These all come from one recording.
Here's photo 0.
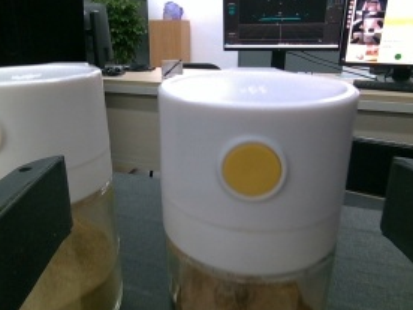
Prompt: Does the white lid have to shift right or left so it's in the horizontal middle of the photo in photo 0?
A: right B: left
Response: A: right

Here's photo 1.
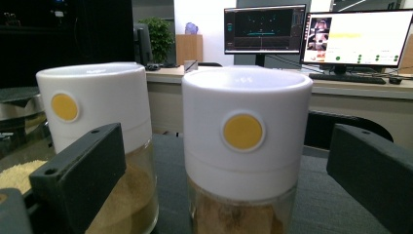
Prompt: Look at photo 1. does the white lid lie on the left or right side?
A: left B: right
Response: A: left

